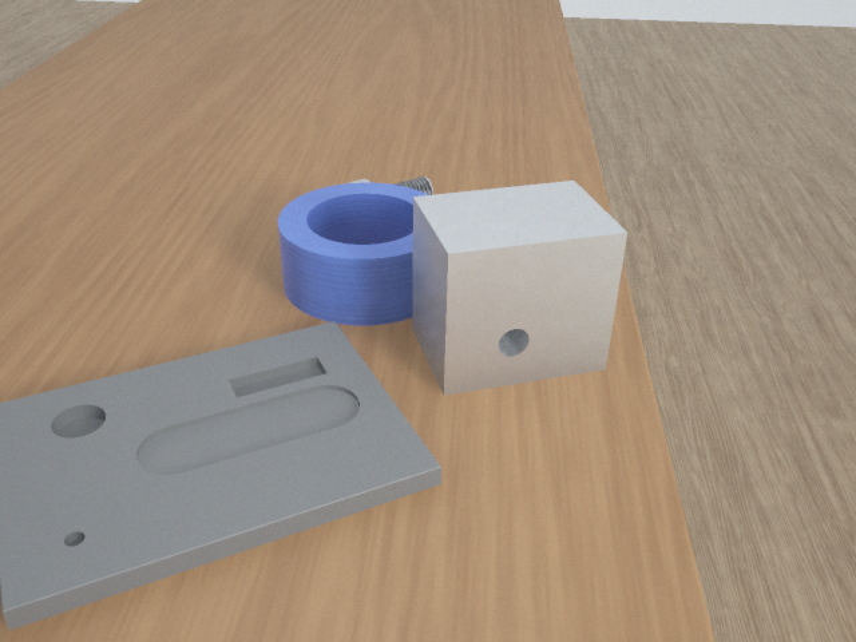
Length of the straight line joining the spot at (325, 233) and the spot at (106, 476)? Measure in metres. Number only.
0.25
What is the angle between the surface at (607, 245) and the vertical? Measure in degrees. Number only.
0
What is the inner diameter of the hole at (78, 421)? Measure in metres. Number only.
0.03
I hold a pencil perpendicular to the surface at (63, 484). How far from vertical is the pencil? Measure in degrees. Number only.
0
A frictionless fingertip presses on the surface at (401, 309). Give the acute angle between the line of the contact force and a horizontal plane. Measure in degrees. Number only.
0
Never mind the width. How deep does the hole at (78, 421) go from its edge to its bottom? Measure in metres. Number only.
0.01
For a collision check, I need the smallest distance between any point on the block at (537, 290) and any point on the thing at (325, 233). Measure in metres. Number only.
0.01
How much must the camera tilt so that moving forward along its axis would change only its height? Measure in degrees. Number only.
57
